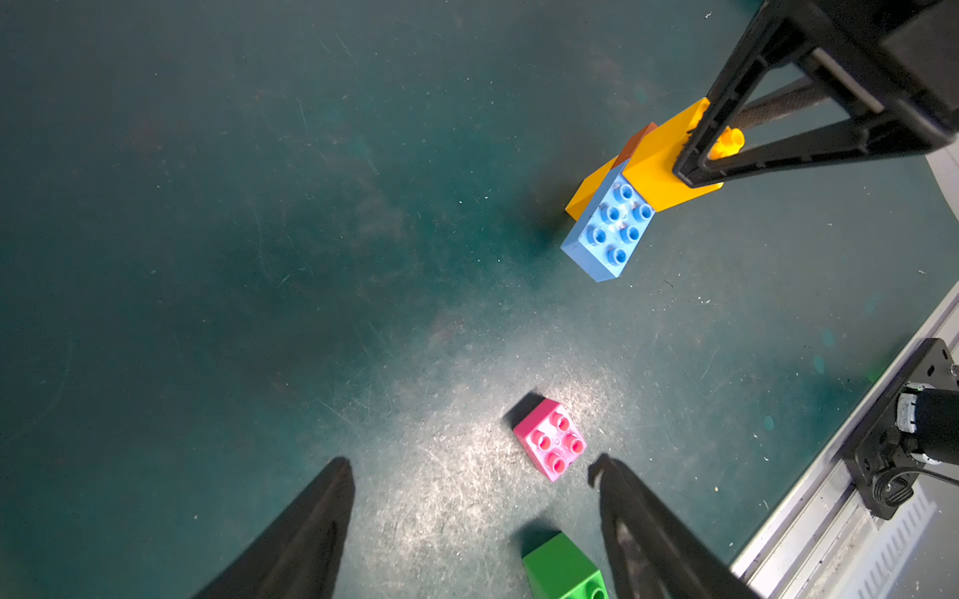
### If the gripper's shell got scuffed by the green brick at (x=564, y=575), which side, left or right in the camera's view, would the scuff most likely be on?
right

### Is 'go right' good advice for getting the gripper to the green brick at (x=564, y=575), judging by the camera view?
yes

